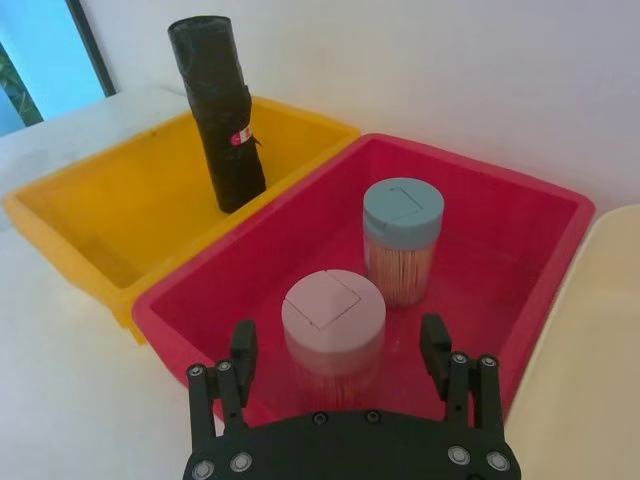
For this image, is the camera closer to the pink-lidded jar at [332, 322] or not, when compared with the red bin at [500, 251]? Reply YES or NO. YES
Compute the depth of the spot at pixel [189, 345] in camera coordinates. [inches] 7.6 in
In the actual world, the garbage bag at [221, 111] is how far from the pink-lidded jar at [332, 322]? [inches] 8.0 in
Please tell me the depth of the garbage bag at [221, 111] as seen from the camera. [inches] 12.0 in
the camera and the spot at pixel [543, 386] less than 7 in apart? Reply YES or NO. NO
